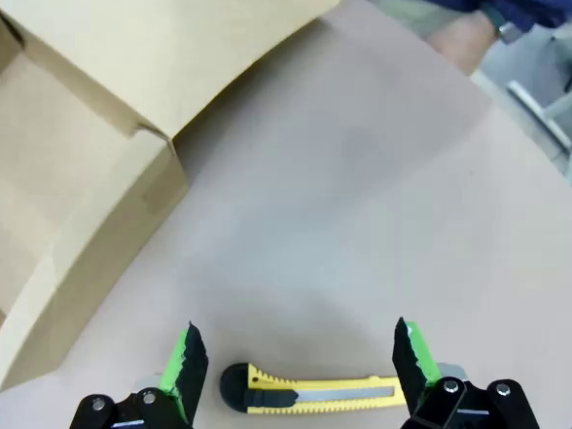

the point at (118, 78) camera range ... 0.174 m
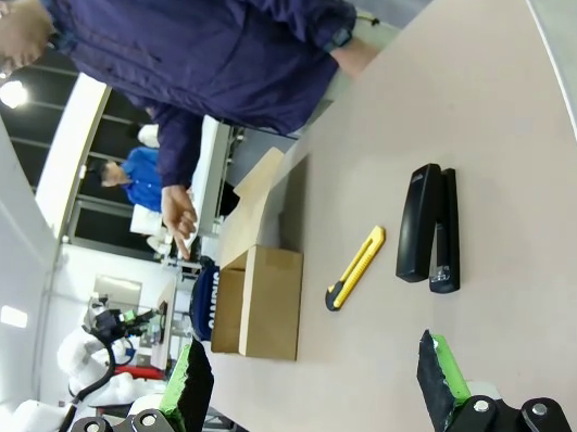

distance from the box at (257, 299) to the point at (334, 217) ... 0.174 m
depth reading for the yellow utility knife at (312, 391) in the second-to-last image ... 0.225 m
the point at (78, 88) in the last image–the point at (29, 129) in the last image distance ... 1.204 m
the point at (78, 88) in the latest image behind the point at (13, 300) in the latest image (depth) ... 2.610 m
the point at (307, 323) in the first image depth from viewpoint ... 0.244 m
